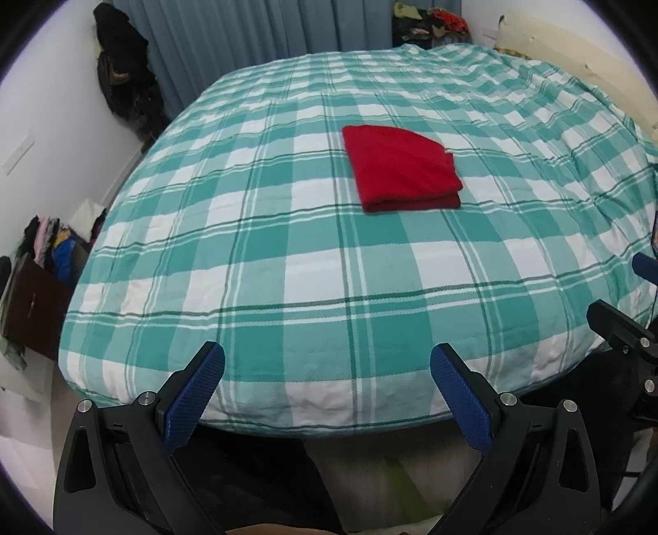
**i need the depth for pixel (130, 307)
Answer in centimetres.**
35.9 centimetres from the camera.

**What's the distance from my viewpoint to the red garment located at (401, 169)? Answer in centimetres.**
Its depth is about 41.2 centimetres.

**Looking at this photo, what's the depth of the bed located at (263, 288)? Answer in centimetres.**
About 33.5 centimetres from the camera.

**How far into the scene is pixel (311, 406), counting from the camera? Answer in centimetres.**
Maybe 27.0 centimetres.

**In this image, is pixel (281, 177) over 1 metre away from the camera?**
No

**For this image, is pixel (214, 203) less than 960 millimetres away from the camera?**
Yes

